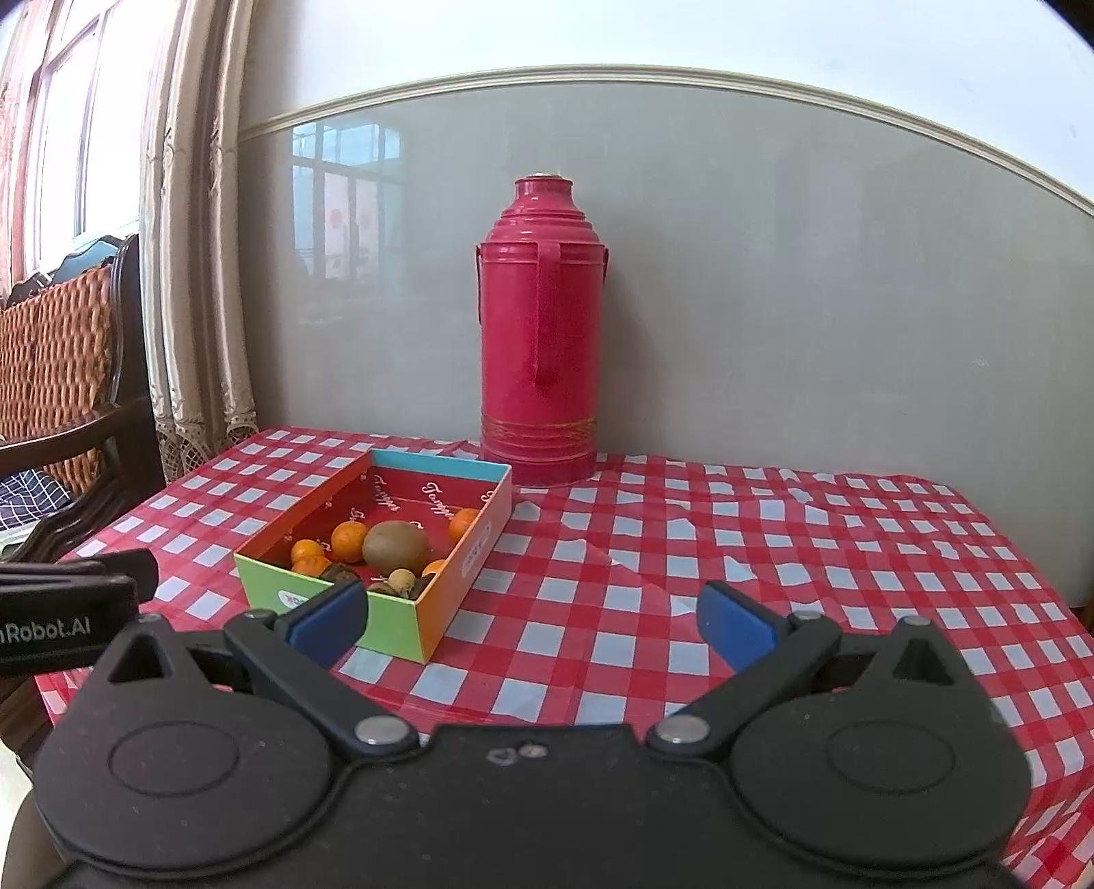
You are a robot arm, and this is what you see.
Where should a robot be, right or left of the cloth at 753,548, to pull it away from the side edge of the picture it's nearest?

left

In a horizontally flipped print of this photo, which half, right or left, should you tell a friend to check for the part of the cloth at 753,548?

left

